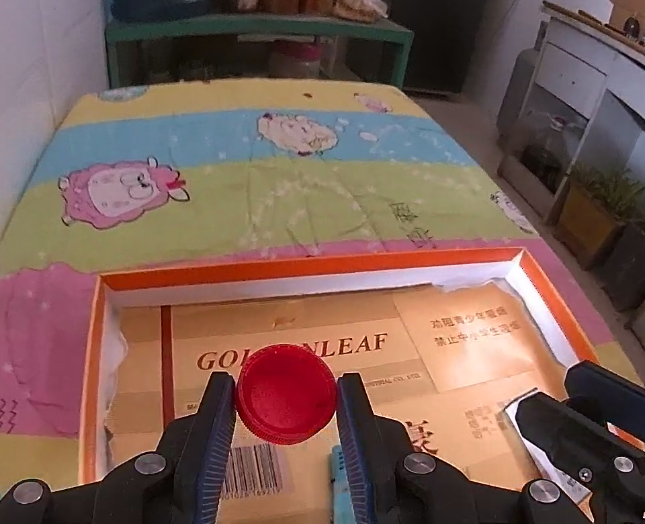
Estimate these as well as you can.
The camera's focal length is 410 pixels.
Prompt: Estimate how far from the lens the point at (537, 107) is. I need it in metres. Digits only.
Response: 1.388

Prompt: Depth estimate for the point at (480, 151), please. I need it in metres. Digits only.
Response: 1.768

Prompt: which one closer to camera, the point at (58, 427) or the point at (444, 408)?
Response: point at (58, 427)

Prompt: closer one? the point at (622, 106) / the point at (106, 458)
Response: point at (106, 458)

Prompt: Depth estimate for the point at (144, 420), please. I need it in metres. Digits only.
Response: 0.187

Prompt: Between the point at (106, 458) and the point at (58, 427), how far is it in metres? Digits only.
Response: 0.038

